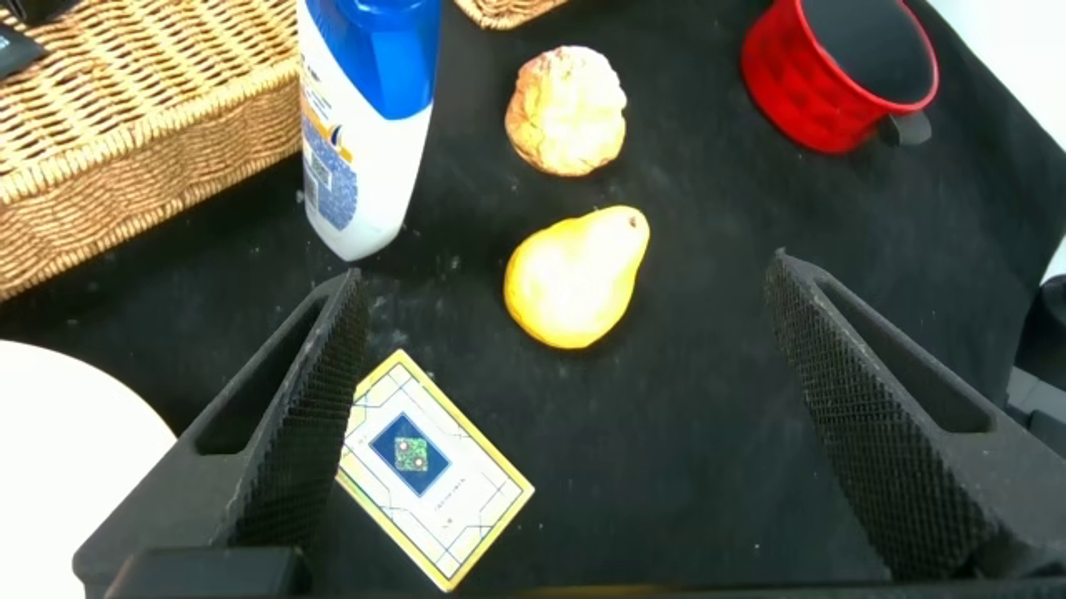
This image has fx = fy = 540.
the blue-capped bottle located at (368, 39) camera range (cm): 15.2
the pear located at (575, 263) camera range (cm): 26.8
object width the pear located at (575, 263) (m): 0.064
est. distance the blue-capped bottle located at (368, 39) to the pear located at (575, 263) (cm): 14.7
